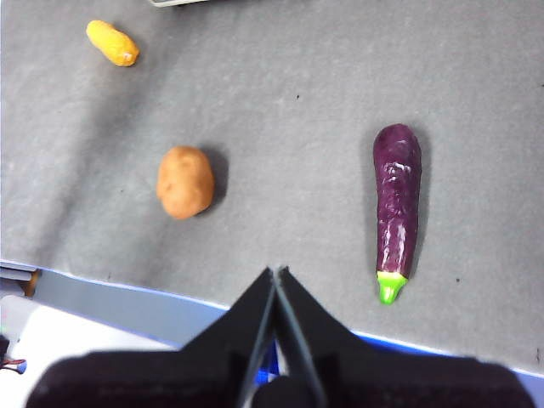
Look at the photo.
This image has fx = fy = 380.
- Suppose the image is mirrored across its vertical midline. Is the orange-brown potato then left or right of centre?
A) left
B) right
- B
- If this image is rotated 90 degrees clockwise, would the orange-brown potato end up below or above the gripper?
A) below
B) above
- B
